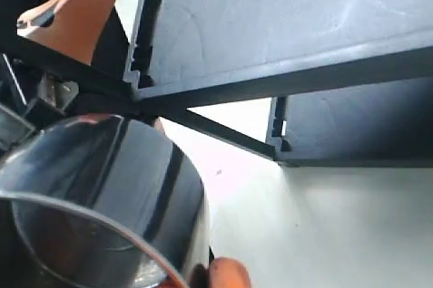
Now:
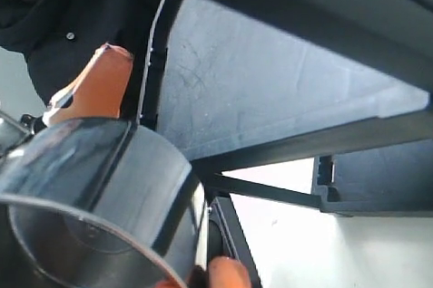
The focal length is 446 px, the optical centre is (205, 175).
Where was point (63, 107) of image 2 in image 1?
[42, 26]
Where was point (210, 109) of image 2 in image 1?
[229, 41]
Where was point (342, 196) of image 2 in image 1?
[293, 148]
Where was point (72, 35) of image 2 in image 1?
out of view
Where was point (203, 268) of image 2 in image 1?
on the gripper
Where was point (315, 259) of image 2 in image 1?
[259, 204]
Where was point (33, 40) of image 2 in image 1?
out of view
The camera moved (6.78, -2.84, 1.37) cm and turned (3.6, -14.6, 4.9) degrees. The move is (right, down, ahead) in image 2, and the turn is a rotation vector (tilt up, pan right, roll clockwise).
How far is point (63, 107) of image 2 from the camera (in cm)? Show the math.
In image 1: (42, 26)
Lens distortion: small
Without the rotation = (42, 26) rotated by (-3.6, 14.6, -4.9) degrees = (154, 73)
Parallax in x = 154 - 63 = 91 px
Pixels from centre = 154 - 205 = -51 px
Depth = (focal length * move right - pixels from centre * move ahead) / parallax = (446 * 6.78 - (-51) * 1.37) / 91 = (3023.88 - (-69.87)) / 91 = 3093.75 / 91 = 34.0 cm
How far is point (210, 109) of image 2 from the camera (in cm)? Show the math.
In image 1: (229, 41)
Lens distortion: small
Without the rotation = (229, 41) rotated by (-3.6, 14.6, -4.9) degrees = (335, 59)
Parallax in x = 335 - 210 = 125 px
Pixels from centre = 335 - 205 = 130 px
Depth = (focal length * move right - pixels from centre * move ahead) / parallax = (446 * 6.78 - 130 * 1.37) / 125 = (3023.88 - 178.1) / 125 = 2845.78 / 125 = 22.8 cm
